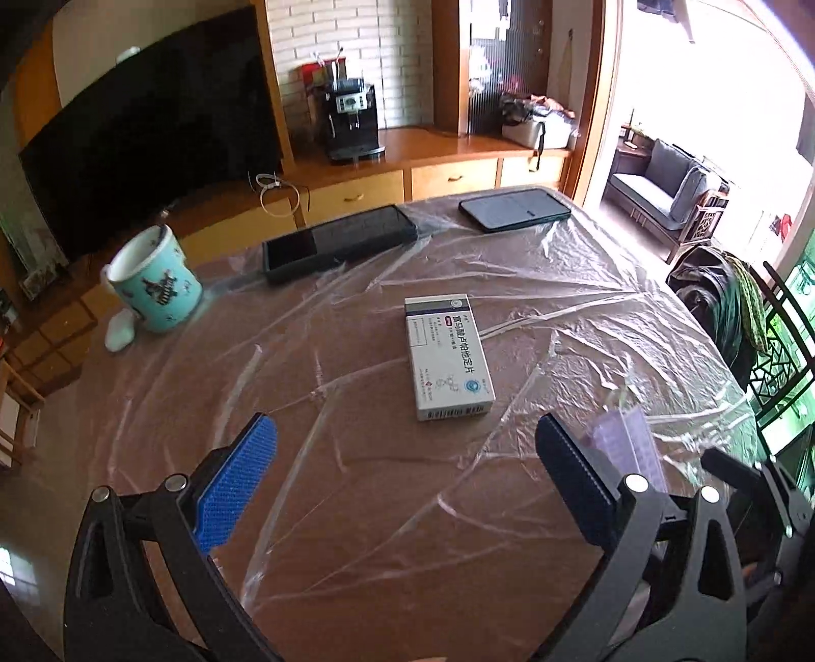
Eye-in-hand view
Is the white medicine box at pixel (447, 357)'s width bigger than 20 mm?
Yep.

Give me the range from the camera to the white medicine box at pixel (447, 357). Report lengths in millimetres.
Roughly 206 mm from the viewpoint.

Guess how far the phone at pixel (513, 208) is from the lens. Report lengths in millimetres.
About 341 mm from the camera.

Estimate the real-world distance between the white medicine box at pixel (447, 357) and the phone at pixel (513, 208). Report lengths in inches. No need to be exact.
Estimated: 9 in.

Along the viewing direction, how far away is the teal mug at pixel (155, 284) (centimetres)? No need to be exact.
Depth: 21 cm.

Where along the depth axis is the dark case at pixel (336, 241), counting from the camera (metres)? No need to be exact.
The dark case at pixel (336, 241) sits about 0.29 m away.

